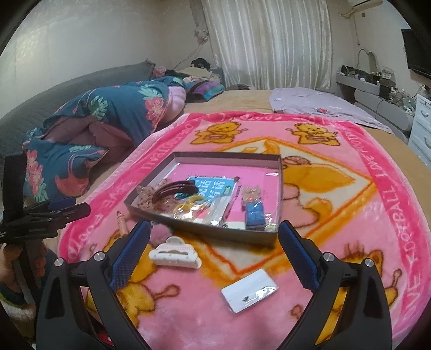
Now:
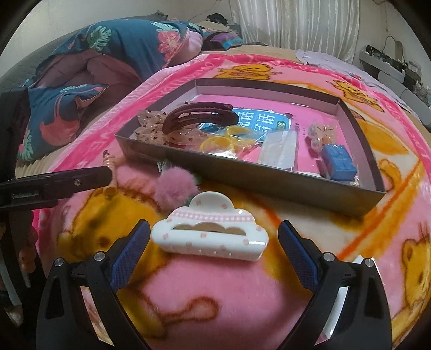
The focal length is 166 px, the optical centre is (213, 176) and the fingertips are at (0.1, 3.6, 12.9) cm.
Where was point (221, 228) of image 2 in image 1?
[179, 252]
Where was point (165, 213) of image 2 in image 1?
[155, 246]
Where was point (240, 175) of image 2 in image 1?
[191, 227]
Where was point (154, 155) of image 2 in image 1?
[148, 216]
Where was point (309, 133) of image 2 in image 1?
[242, 195]
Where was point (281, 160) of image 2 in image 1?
[215, 218]
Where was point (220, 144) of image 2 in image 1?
[184, 209]
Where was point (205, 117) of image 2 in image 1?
[177, 190]
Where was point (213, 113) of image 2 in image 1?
[181, 187]
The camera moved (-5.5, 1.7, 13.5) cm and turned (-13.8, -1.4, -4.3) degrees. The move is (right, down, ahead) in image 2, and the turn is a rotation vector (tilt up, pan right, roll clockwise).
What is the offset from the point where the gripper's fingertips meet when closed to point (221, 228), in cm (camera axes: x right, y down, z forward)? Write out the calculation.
In image 1: (179, 252)
Lens distortion: too large to triangulate
Depth: about 10.2 cm
Right of the camera = (x - centre x) * depth / focal length = (221 - 213) * 10.2 / 166 = 0.5 cm
Down from the camera = (y - centre y) * depth / focal length = (228 - 176) * 10.2 / 166 = 3.2 cm
From the fingertips = (right, down, depth) - fingertips = (0.5, 3.2, 10.2) - (0.1, 3.6, 12.9) = (0.4, -0.4, -2.7) cm
Would the fingertips close on that exact spot? maybe
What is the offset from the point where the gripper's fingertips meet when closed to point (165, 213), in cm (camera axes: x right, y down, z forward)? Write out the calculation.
In image 1: (155, 246)
Lens distortion: too large to triangulate
Depth: about 14.3 cm
Right of the camera: about -4.3 cm
Down from the camera: about 3.3 cm
From the fingertips = (right, down, depth) - fingertips = (-4.3, 3.3, 14.3) - (0.1, 3.6, 12.9) = (-4.4, -0.3, 1.4) cm
Would the fingertips close on that exact spot? maybe
